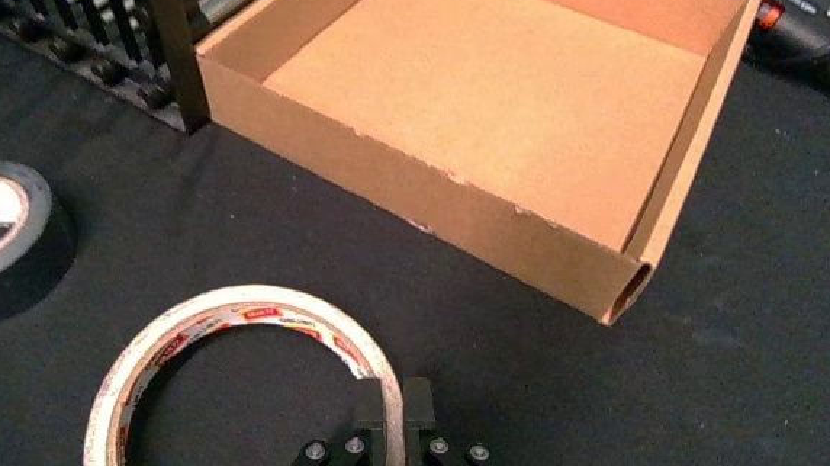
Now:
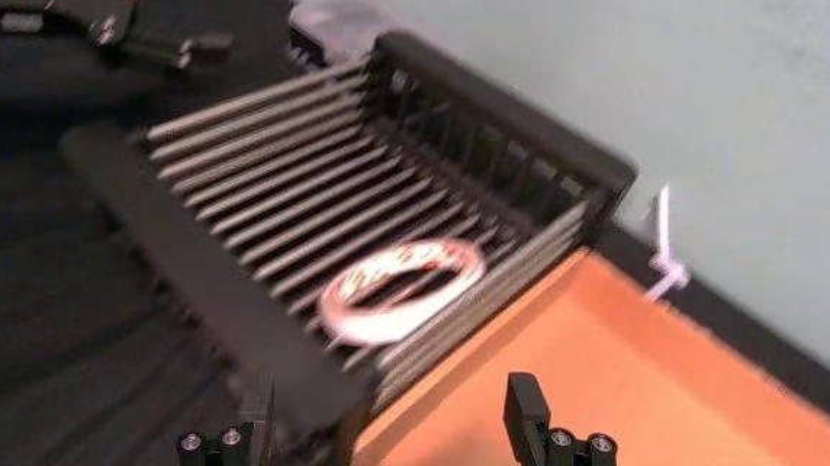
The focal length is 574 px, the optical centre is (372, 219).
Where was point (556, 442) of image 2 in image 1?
on the gripper
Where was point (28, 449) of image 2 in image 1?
out of view
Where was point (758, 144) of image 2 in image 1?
out of view
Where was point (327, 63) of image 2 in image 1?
out of view
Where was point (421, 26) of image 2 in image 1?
out of view
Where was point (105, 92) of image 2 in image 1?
out of view
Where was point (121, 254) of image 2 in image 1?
out of view
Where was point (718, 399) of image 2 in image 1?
out of view
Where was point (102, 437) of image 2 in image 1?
out of view
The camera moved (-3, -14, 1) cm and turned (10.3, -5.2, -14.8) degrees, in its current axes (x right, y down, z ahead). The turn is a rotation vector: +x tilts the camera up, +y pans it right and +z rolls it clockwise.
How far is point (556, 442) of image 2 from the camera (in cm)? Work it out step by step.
Match in image 1: it moves with the camera, so can't triangulate
Depth by eye ≈ 15.4 cm
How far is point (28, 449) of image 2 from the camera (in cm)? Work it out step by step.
Match in image 1: out of view, so can't triangulate
Depth by eye ≈ 26.7 cm
